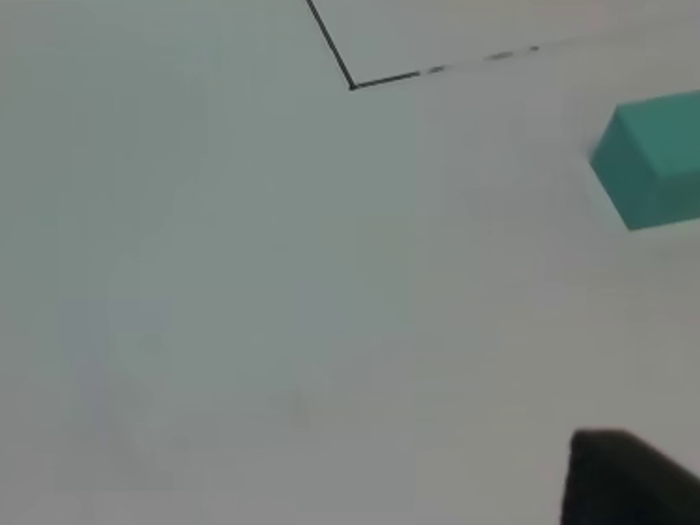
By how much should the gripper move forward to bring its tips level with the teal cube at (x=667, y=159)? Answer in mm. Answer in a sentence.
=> Along where the gripper points, the separation between its tips and the teal cube at (x=667, y=159) is 329 millimetres.
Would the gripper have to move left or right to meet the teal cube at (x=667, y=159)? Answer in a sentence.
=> For alignment with the teal cube at (x=667, y=159), the direction of travel is right.
